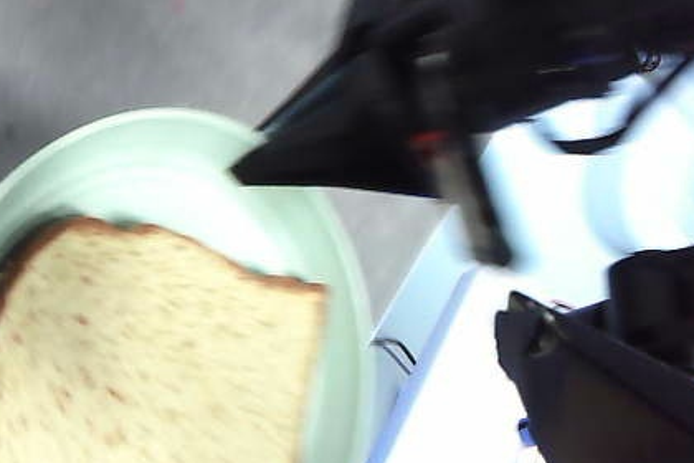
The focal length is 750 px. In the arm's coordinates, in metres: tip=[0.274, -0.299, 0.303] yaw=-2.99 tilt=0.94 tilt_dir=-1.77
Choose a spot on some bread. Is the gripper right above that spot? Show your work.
Bread: at (147, 399)
Where the gripper would land: (72, 441)
Error right in the image ≈ 0.025 m
Error up in the image ≈ 0.015 m
Image right, in the arm's axes = (cos(yaw), sin(yaw)) = (cos(-2.99), sin(-2.99)) = (-0.989, -0.151)
Image up, in the arm's axes = (-sin(yaw), cos(yaw)) = (0.151, -0.989)
Move = error right × image right + error up × image up = 0.025 × (-0.989, -0.151) + 0.015 × (0.151, -0.989) = (-0.022, -0.019) m
Target = tip + move = (0.274, -0.299) + (-0.022, -0.019) = (0.252, -0.318) m
Length of the move = √((-0.022)² + (-0.019)²) = 0.029 m
Lined up (within 0.02 m)? 0.029 ≥ 0.02, so no
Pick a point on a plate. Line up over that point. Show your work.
Plate: at (124, 143)
Where the gripper would land: (72, 441)
Error right in the image ≈ 0.003 m
Error up in the image ≈ 0.101 m
Image right, in the arm's axes = (cos(yaw), sin(yaw)) = (cos(-2.99), sin(-2.99)) = (-0.989, -0.151)
Image up, in the arm's axes = (-sin(yaw), cos(yaw)) = (0.151, -0.989)
Move = error right × image right + error up × image up = 0.003 × (-0.989, -0.151) + 0.101 × (0.151, -0.989) = (0.012, -0.100) m
Target = tip + move = (0.274, -0.299) + (0.012, -0.100) = (0.286, -0.399) m
Length of the move = √(0.012² + (-0.100)²) = 0.101 m
Lined up to begin with (within 0.02 m)? 0.101 ≥ 0.02, so no
